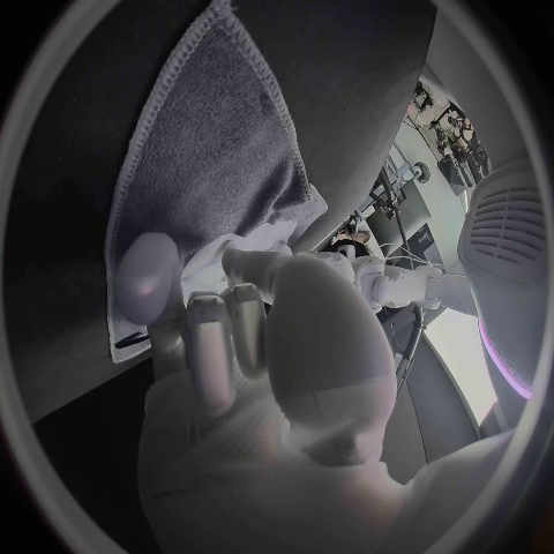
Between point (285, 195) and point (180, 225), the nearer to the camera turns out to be point (180, 225).
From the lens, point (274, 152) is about 0.09 metres away.
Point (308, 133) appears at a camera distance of 0.10 metres.
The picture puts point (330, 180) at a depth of 0.20 metres.
